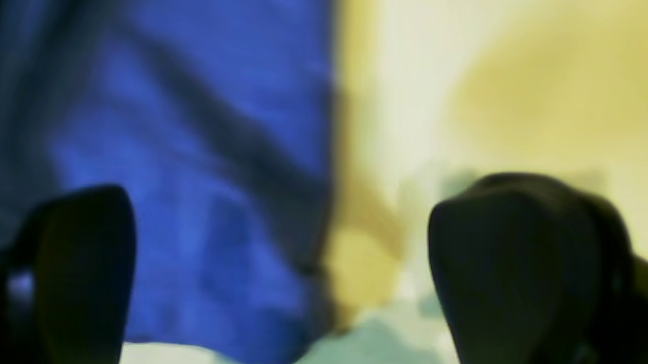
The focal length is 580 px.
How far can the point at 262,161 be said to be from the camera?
0.558 feet

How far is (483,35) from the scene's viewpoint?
15.5 centimetres

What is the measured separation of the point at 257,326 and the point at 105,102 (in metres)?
0.084

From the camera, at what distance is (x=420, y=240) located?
0.539ft

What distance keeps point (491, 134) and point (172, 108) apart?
0.092 m

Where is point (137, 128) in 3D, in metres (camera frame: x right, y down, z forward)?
(-0.058, -0.016, 0.178)

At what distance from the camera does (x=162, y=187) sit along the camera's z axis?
178mm

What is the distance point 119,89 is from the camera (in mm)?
177

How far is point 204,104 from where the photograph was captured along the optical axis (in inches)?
6.76

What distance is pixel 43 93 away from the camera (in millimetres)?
183

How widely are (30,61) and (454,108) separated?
13.1cm

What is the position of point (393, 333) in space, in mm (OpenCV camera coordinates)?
(20, 45, 167)

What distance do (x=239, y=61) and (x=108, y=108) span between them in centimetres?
4.5

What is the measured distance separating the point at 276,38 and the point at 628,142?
97 millimetres

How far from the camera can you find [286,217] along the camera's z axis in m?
0.170

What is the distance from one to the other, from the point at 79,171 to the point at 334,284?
0.292 feet

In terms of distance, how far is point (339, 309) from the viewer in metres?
0.170

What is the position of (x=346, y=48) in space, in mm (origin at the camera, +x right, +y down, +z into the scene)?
(6, -36, 163)
